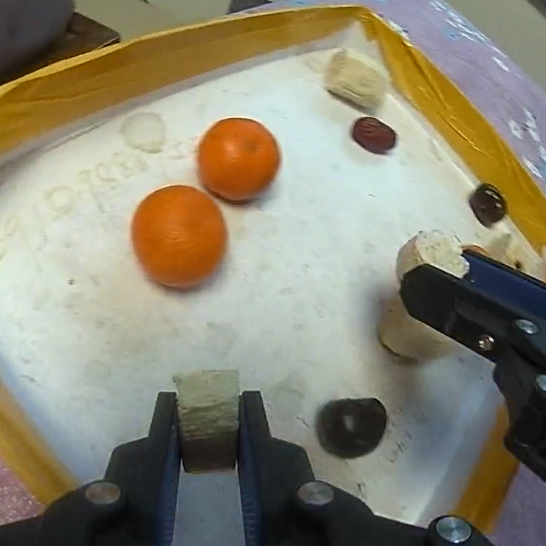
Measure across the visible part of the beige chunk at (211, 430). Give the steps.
Physical size ≈ 2.7 cm
Edges: (205, 370), (216, 471)
Apparent size = √((216 − 205)² + (471 − 370)²) = 102 px
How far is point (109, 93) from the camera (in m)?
0.17
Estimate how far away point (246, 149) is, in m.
0.17
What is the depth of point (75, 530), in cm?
6.2
